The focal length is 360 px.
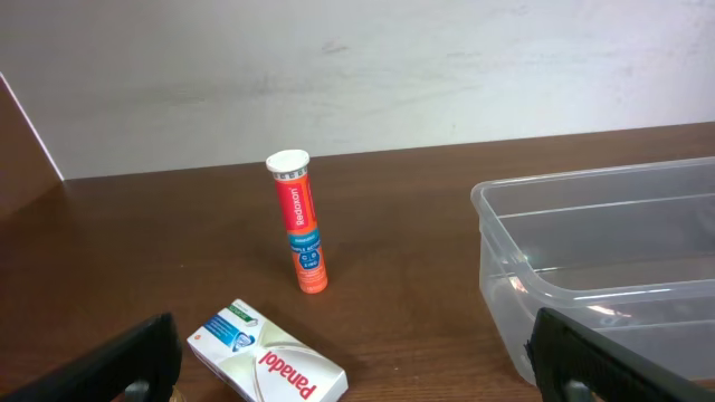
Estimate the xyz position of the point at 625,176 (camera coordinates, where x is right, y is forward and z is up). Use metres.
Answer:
(0.216, 0.290, 0.020)

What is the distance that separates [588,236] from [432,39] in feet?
1.177

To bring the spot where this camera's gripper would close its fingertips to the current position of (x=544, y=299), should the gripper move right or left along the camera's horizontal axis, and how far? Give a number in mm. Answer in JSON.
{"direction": "right", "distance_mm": 101}

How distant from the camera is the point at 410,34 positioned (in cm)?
53.1

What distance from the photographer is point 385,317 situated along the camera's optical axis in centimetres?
31.0

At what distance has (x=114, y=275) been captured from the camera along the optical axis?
1.303 feet

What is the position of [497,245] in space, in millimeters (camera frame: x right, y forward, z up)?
(89, 230, -27)

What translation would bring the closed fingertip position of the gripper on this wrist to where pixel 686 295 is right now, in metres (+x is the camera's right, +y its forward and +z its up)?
(0.169, 0.088, -0.014)

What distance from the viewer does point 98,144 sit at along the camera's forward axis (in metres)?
0.622

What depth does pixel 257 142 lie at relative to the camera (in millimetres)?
617

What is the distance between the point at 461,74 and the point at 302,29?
25.0 cm

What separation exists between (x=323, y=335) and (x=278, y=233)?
167 millimetres

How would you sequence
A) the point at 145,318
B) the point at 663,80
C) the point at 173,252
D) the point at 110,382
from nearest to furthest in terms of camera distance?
the point at 110,382 → the point at 145,318 → the point at 173,252 → the point at 663,80

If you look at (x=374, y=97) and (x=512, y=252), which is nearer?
(x=512, y=252)

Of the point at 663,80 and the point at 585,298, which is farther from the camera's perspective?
the point at 663,80

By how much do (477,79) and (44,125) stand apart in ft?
2.363

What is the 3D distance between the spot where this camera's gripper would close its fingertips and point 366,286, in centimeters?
25.4

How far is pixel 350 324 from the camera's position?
1.011 feet

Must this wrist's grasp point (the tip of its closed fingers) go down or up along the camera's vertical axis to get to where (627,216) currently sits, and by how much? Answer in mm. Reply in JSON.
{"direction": "up", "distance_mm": 22}

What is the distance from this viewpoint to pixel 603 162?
506mm

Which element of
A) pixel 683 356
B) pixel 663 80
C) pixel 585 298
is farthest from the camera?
pixel 663 80

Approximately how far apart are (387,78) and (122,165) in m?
0.488

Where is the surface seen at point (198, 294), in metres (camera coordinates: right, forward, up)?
(-0.158, 0.359, -0.092)

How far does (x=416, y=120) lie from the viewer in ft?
1.954

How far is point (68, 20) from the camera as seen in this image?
52.7 cm

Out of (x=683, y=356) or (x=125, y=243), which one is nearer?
(x=683, y=356)

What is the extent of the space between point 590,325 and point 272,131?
526 mm
